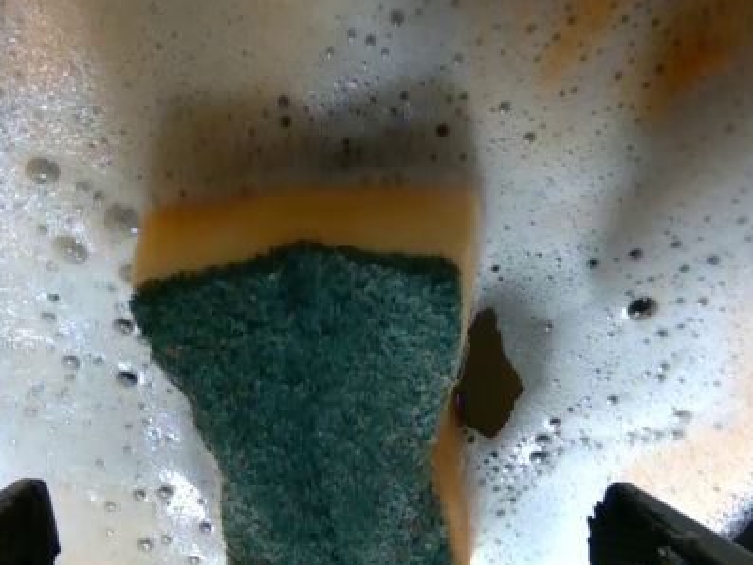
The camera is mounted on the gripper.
wrist-cam TCP alignment to the sponge near <300, 298>: left 0.00 m, up 0.03 m
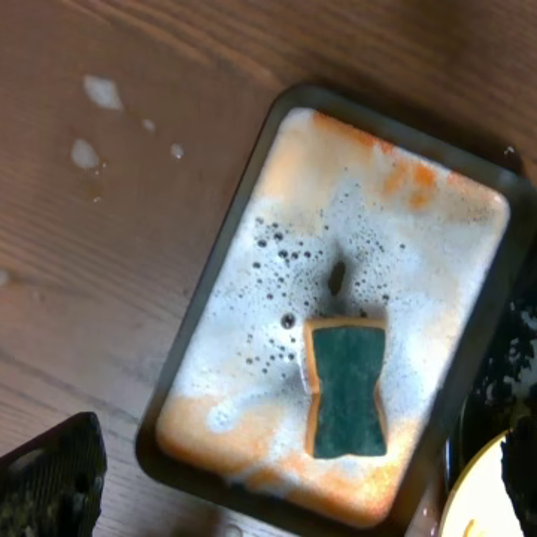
wrist-cam TCP alignment to the soapy rectangular tray near <276, 512>: left 0.02 m, down 0.23 m
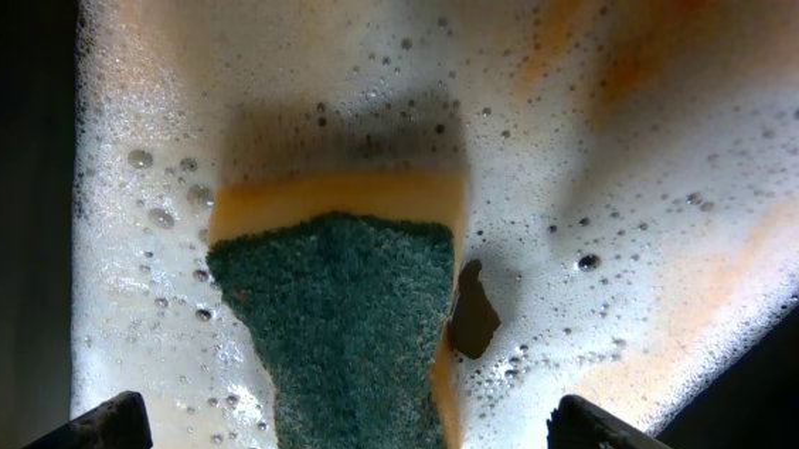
wrist-cam TCP alignment to the sponge near <335, 247>: left 0.00 m, up 0.03 m
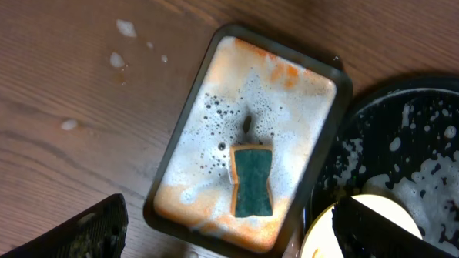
wrist-cam TCP alignment to the soapy rectangular tray near <169, 227>: left 0.08 m, down 0.21 m
